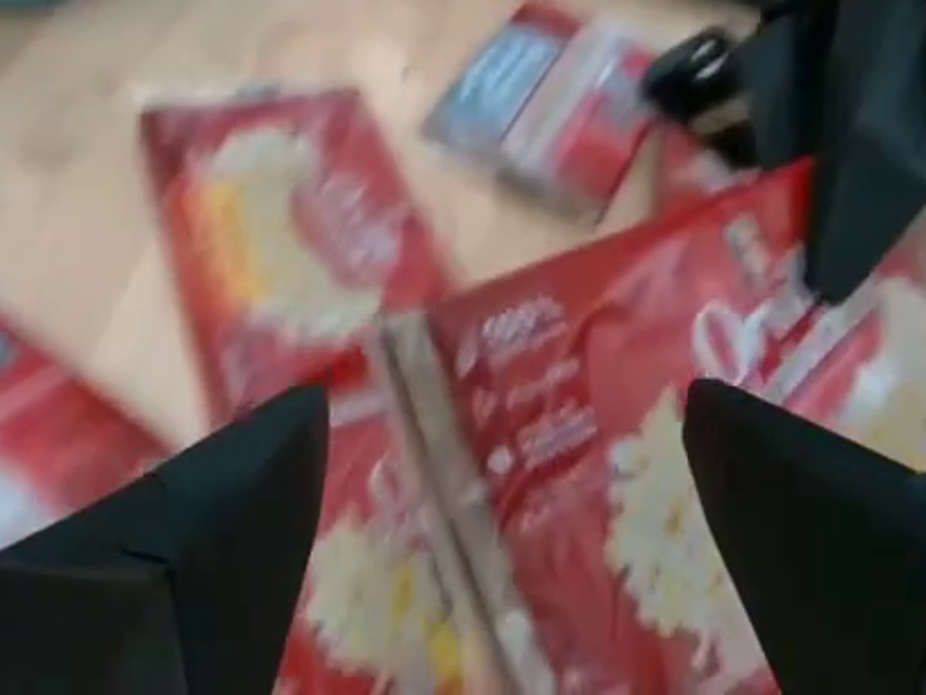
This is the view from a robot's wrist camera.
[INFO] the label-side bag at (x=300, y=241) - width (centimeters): 11
